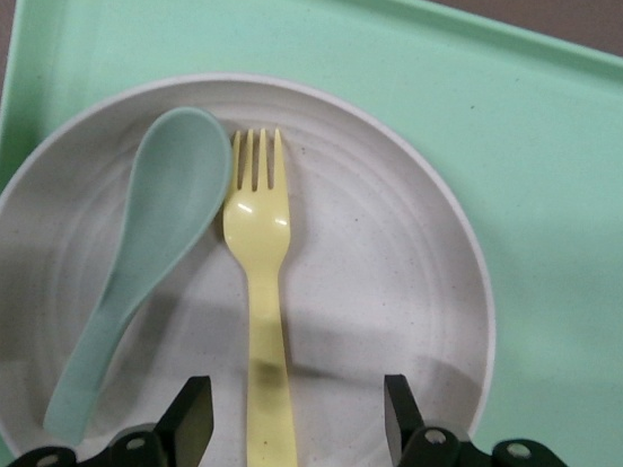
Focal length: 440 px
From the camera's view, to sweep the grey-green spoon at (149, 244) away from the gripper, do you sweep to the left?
yes
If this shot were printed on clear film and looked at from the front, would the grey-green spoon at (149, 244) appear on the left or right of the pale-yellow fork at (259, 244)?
left
